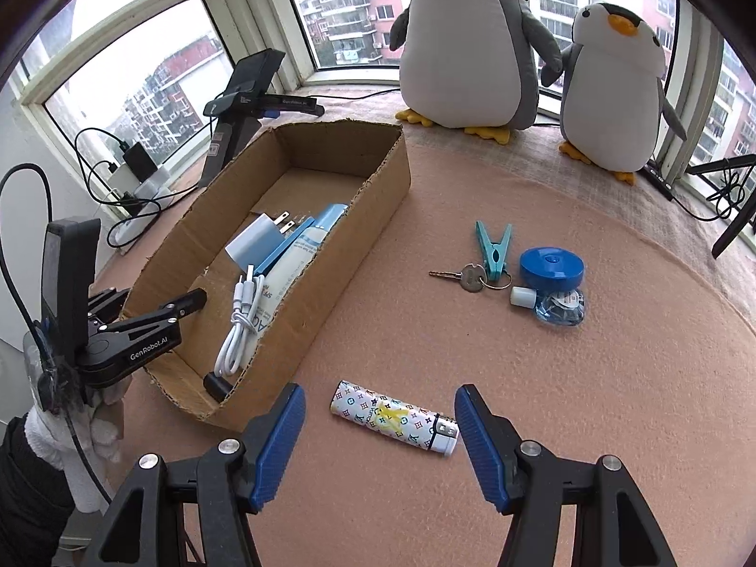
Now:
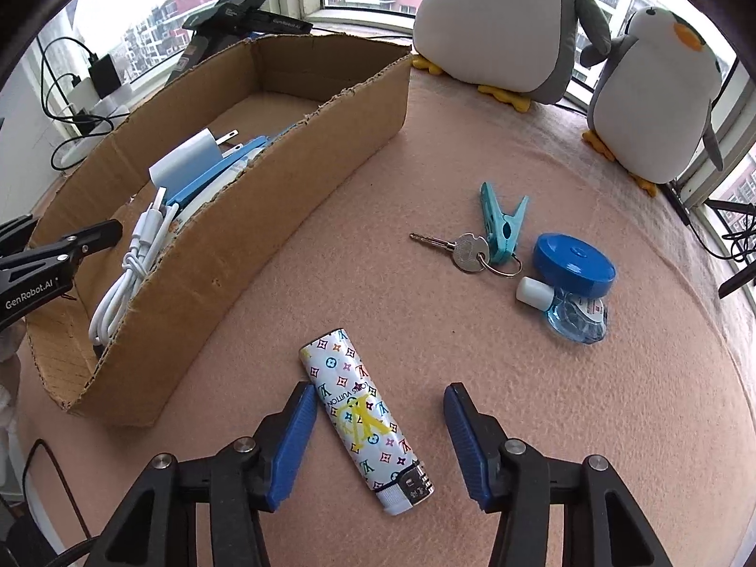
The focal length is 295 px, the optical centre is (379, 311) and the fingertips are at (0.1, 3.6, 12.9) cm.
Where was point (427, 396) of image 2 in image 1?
[455, 379]
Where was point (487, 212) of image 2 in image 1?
[481, 244]
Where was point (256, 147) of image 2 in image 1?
[309, 226]
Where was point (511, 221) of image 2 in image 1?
[499, 248]
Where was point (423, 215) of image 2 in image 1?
[436, 256]
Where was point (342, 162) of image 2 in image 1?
[373, 228]
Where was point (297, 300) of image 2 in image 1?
[359, 330]
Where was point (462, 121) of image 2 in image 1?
[456, 168]
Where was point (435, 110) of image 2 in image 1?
[433, 164]
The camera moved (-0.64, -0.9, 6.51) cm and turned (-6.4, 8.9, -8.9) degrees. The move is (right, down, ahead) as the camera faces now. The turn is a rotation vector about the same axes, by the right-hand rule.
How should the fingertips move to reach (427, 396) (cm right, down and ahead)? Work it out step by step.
Match in image 1: (455, 379)
Lens distortion: small
Corrected for the turn = (455, 379) rotated by (6.4, -8.9, 8.9) degrees = (398, 351)
Parallax in y = 351 − 396 = -45 px
Pixels from centre = 351 − 311 = 40 px
Depth = (focal length × move down − pixels from centre × move ahead) / parallax = (295 × (-0.9) − 40 × 6.51) / (-45) = (-265.5 − 260.4) / (-45) = -525.9 / (-45) = 11.7 cm
Right of the camera ≈ 2.0 cm
Down from the camera ≈ 3.5 cm
From the fingertips = (right, down, depth) − fingertips = (2.0, 3.5, 11.7) − (0.1, 3.6, 12.9) = (1.9, -0.1, -1.2) cm
Between the fingers? yes
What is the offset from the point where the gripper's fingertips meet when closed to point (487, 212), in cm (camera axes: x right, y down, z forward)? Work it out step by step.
Match in image 1: (481, 244)
Lens distortion: small
Corrected for the turn = (481, 244) rotated by (6.4, -8.9, 8.9) degrees = (446, 225)
Parallax in x = 446 − 487 = -41 px
Pixels from centre = 446 − 379 = 67 px
Depth = (focal length × move right − pixels from centre × move ahead) / parallax = (295 × (-0.64) − 67 × 6.51) / (-41) = (-188.8 − 436.17) / (-41) = -624.97 / (-41) = 15.2 cm
Right of the camera ≈ 6.1 cm
Down from the camera ≈ -5.6 cm
From the fingertips = (right, down, depth) − fingertips = (6.1, -5.6, 15.2) − (0.1, 3.6, 12.9) = (6.0, -9.2, 2.3) cm
Between the fingers? no
